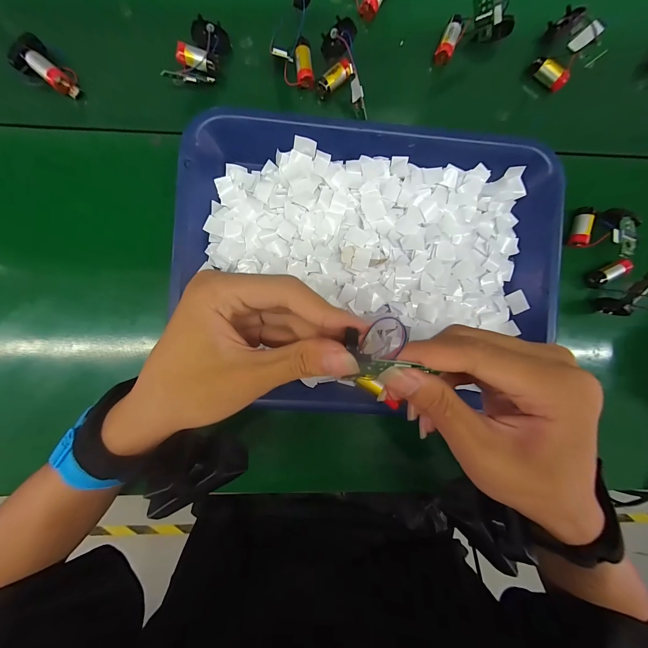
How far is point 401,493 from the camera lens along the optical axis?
12.81 inches

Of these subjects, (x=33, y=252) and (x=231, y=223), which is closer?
(x=231, y=223)

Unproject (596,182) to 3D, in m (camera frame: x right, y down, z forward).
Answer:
(0.413, -0.215, 0.431)

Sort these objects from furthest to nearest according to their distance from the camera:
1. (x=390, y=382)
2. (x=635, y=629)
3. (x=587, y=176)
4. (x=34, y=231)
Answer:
(x=34, y=231), (x=587, y=176), (x=635, y=629), (x=390, y=382)

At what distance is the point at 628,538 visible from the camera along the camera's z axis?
1226mm

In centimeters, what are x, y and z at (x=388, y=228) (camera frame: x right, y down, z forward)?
(6.0, -8.9, 26.6)

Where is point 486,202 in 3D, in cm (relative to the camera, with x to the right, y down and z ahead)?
(15.9, -11.9, 27.8)

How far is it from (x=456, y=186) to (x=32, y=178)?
736 millimetres

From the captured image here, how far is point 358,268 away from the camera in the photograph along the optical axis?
258 mm

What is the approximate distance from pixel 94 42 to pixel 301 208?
832 mm

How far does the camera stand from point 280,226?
253 mm

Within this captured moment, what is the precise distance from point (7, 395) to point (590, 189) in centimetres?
77.8

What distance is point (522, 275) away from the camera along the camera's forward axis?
0.271m

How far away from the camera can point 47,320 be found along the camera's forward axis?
666mm

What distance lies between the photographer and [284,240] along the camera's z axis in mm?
256

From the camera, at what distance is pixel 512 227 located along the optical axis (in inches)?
11.00

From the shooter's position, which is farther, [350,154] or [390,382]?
[350,154]

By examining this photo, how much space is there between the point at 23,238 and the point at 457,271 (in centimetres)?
77.9

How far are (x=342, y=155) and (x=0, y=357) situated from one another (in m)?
0.360

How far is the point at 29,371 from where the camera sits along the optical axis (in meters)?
0.262

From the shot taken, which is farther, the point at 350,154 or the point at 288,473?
the point at 288,473

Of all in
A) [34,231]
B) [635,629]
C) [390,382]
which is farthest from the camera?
[34,231]

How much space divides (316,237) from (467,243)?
5.68 inches
